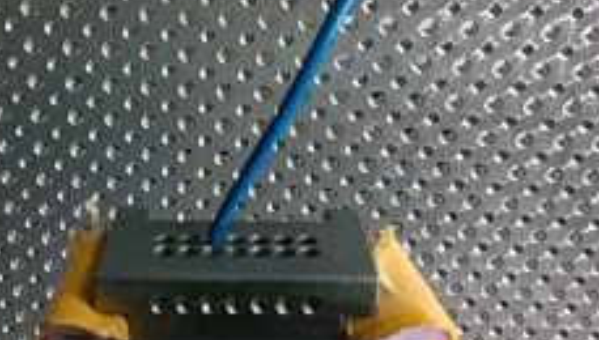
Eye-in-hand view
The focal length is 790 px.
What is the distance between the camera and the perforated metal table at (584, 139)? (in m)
0.436
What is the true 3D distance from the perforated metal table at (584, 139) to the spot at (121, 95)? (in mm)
247
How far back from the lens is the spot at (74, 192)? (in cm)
43.8
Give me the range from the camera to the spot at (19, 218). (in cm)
44.4
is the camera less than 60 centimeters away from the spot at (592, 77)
Yes.
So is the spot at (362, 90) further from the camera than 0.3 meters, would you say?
Yes.
